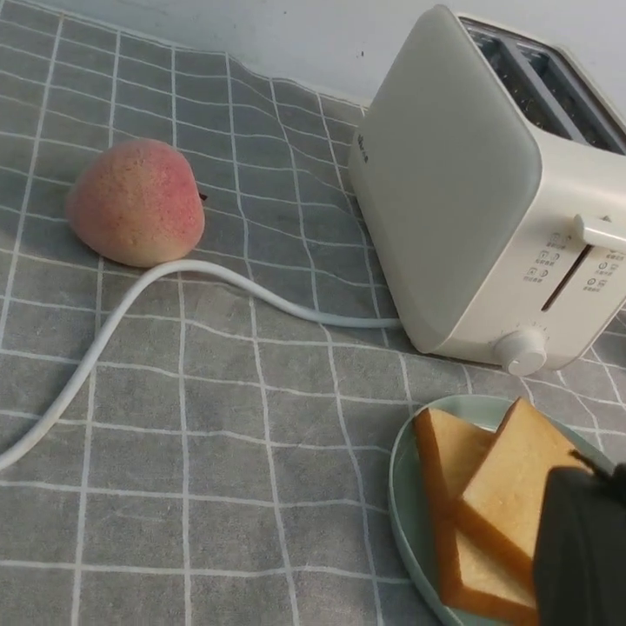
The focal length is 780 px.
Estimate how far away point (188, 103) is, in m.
0.629
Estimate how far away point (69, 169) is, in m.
0.508
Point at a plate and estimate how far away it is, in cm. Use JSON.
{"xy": [479, 409], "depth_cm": 47.8}
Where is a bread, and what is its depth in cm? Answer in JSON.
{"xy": [498, 507], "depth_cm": 38.2}
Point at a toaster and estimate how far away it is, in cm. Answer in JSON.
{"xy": [518, 194], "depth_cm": 42.4}
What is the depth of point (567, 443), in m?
0.444
